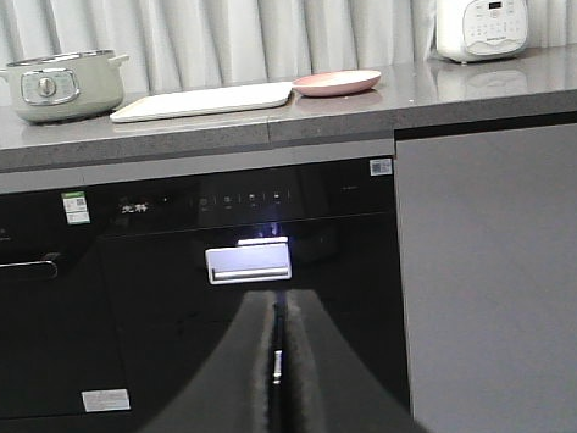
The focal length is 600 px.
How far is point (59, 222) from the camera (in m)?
1.194
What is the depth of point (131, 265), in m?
1.214
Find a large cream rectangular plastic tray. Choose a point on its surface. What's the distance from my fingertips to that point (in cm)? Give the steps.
Where the fingertips would meet: pixel (281, 336), depth ≈ 12.0 cm
Large cream rectangular plastic tray: pixel (250, 96), depth ≈ 134.6 cm
Ahead = object depth - fingertip depth = 134.6 - 12.0 = 122.6 cm
Right of the fingertips ≈ -6.8 cm
Down from the fingertips ≈ -22.7 cm
Total distance = sqrt(ahead^2 + right^2 + down^2) = sqrt(122.6^2 + (-6.8)^2 + (-22.7)^2) = 124.9 cm
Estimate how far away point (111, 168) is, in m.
1.150
